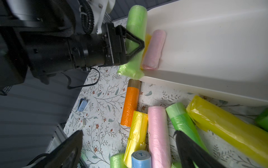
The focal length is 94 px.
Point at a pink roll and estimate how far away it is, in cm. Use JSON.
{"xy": [154, 49], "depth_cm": 31.7}
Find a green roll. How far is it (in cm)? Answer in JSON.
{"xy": [136, 22], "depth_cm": 21.1}
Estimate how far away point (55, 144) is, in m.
0.513
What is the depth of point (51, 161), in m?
0.061
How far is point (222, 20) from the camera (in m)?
0.276
